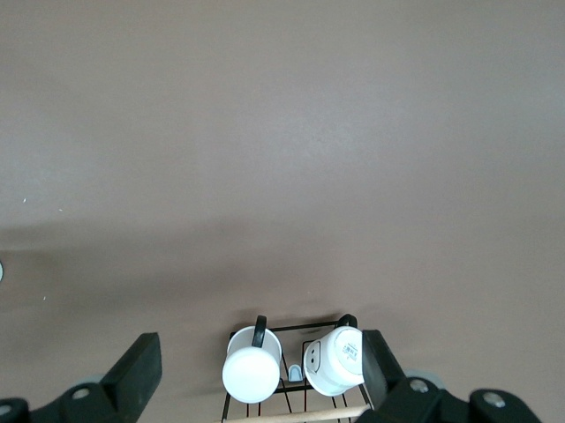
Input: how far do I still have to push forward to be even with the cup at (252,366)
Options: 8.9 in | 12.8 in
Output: 12.8 in
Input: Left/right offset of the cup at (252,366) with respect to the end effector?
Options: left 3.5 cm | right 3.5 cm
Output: left 3.5 cm
